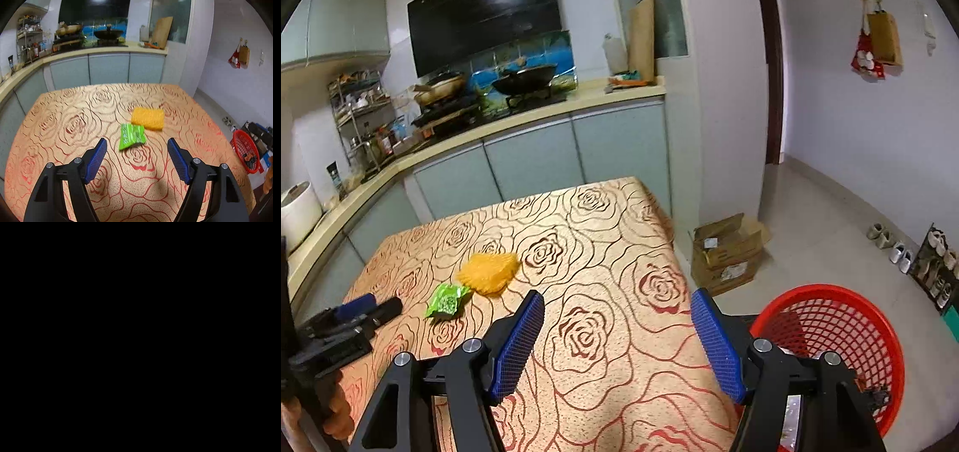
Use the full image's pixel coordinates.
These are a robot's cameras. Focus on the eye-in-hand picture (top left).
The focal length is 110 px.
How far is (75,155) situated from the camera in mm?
169

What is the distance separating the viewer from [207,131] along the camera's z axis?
0.26m

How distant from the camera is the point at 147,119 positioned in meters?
0.24

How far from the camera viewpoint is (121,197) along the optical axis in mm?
126

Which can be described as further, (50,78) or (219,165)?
(50,78)

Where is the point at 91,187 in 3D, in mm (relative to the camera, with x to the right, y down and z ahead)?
(-74, 122, 130)

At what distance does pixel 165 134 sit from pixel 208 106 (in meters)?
1.97

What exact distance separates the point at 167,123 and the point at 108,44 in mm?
1006

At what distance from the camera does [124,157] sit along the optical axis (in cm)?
18.6

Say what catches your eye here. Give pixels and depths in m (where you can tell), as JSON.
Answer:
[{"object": "rose-patterned tablecloth counter", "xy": [68, 119], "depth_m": 0.237}, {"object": "flat yellow mesh packet", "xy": [148, 118]}, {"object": "crinkled green plastic snack wrapper", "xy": [131, 136], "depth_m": 0.192}]

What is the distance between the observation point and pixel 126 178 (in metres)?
0.15

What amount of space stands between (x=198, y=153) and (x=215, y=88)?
2.17 metres

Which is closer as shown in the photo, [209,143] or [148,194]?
[148,194]

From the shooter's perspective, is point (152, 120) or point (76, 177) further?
point (152, 120)

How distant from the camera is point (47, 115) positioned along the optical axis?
23.3cm

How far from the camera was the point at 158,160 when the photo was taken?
186mm

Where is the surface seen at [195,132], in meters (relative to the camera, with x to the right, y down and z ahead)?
(0.160, 0.050, 0.250)

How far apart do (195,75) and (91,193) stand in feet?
3.71
